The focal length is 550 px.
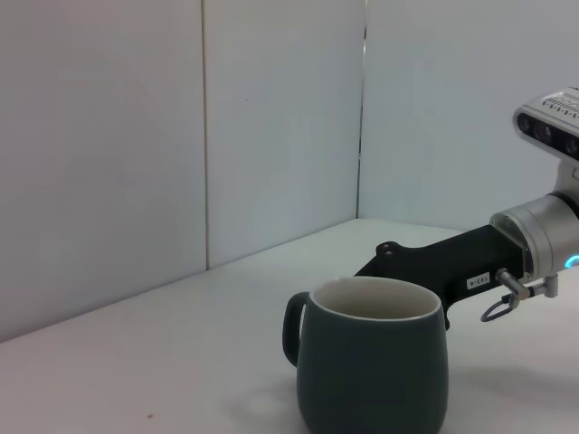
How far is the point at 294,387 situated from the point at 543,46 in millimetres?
631

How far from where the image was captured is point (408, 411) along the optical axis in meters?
0.303

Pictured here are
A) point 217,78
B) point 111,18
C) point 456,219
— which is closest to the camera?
point 111,18

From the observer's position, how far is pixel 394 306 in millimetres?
358

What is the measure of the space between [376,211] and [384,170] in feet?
0.244

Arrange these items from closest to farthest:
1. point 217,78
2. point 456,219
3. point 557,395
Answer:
point 557,395
point 217,78
point 456,219

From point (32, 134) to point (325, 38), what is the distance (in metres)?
0.484

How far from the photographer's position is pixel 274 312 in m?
0.550

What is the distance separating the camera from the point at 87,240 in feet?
1.750

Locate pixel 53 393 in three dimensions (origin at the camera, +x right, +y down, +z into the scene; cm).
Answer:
(-16.5, 12.6, 40.1)

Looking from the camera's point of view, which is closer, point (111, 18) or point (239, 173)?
point (111, 18)

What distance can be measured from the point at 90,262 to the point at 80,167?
0.094 metres

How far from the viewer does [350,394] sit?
302 mm

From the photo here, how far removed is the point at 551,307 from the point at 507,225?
203 mm

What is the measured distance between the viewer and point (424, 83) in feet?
2.889

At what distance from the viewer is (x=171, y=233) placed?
0.620 m

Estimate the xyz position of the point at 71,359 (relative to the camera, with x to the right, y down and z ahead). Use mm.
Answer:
(-173, 114, 454)

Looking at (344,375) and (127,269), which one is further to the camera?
(127,269)

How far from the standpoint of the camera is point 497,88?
32.31 inches

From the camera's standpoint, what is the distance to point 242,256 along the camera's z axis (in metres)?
0.734

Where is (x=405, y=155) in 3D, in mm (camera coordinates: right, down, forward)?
(204, -108, 921)

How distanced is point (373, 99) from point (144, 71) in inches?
18.98

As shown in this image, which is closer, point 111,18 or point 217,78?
point 111,18
